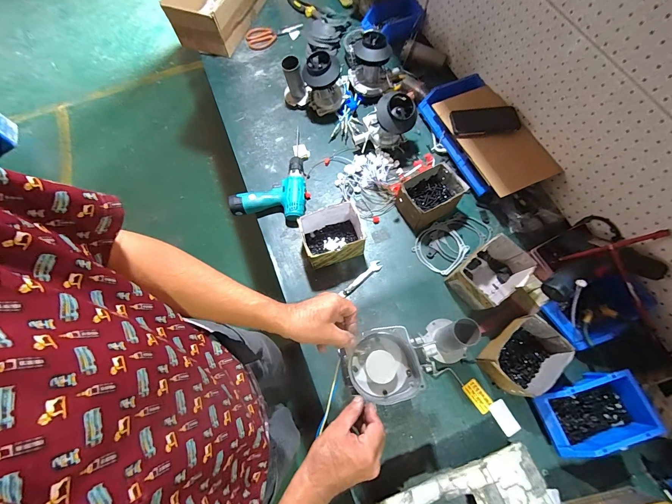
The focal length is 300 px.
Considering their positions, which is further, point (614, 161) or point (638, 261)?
point (638, 261)

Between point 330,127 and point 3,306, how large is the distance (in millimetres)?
882

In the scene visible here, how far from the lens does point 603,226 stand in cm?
69.5

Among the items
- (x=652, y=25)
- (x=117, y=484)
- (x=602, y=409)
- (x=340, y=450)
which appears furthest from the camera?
(x=602, y=409)

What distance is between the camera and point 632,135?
579 millimetres

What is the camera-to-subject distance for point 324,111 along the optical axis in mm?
918

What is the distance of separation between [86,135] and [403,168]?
6.416 feet

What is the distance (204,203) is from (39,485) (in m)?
1.677

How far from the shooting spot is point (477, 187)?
2.643ft

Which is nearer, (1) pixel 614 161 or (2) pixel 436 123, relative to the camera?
(1) pixel 614 161

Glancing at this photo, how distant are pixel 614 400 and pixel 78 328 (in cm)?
88.8

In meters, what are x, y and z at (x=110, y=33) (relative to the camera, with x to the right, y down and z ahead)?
(-1.524, -1.478, 2.047)

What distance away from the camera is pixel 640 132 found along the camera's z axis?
56.3 centimetres

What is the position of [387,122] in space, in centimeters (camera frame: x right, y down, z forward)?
(13.4, -33.9, 79.1)

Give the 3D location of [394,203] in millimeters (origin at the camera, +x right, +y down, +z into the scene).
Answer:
(160, -133, 824)

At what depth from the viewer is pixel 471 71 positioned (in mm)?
915

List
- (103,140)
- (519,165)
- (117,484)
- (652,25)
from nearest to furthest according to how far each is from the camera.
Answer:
(117,484), (652,25), (519,165), (103,140)

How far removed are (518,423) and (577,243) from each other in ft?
1.395

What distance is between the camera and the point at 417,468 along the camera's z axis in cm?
61.4

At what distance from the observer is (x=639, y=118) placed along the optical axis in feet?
1.832

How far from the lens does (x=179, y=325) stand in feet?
1.119

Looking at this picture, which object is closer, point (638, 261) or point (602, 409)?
point (602, 409)

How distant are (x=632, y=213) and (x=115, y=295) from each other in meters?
0.899
